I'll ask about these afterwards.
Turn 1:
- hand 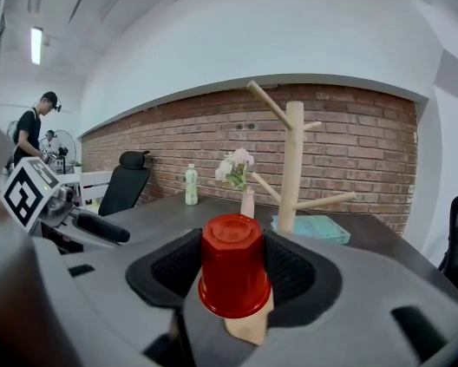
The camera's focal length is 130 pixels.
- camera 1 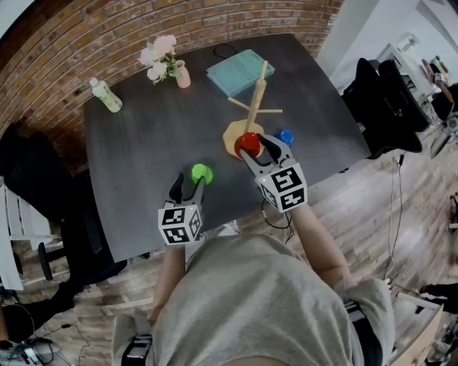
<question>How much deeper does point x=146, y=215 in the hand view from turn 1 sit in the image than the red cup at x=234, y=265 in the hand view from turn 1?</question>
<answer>~43.1 cm</answer>
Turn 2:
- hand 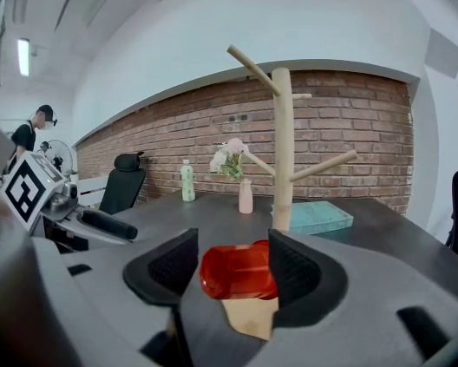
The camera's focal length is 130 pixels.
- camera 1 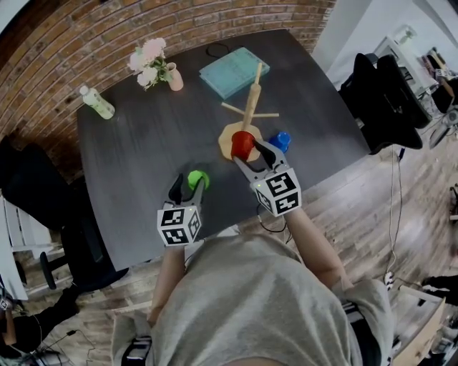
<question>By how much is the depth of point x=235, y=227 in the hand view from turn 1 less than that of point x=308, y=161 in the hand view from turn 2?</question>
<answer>49.3 cm</answer>
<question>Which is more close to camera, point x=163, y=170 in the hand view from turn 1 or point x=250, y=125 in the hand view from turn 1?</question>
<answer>point x=250, y=125 in the hand view from turn 1</answer>
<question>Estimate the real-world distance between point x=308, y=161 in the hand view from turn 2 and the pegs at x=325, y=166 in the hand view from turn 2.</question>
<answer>~60.2 cm</answer>
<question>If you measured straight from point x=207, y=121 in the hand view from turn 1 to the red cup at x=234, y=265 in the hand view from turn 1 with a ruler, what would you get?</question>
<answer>~84.8 cm</answer>
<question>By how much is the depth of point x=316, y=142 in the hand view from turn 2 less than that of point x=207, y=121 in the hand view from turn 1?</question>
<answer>21.9 cm</answer>
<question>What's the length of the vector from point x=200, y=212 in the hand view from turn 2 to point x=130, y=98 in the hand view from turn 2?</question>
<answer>~111.2 cm</answer>
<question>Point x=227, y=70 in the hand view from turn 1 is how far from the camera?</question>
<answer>~54.2 cm</answer>
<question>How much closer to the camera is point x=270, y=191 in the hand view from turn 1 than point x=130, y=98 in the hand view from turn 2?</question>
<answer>62.1 cm</answer>
